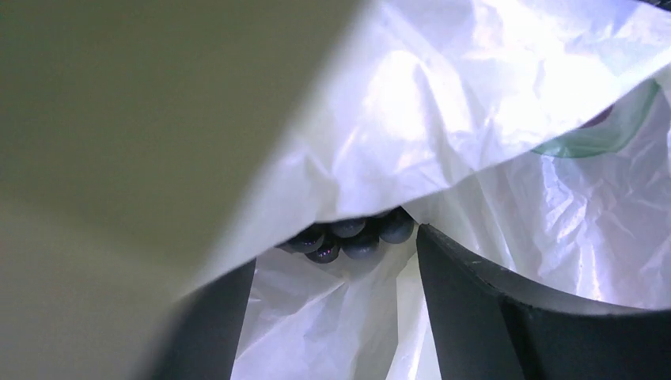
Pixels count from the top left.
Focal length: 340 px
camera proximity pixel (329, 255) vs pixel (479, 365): pixel (479, 365)
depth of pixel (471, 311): 9 cm
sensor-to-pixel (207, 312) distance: 9 cm
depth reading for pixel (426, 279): 14 cm
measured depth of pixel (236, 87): 16 cm
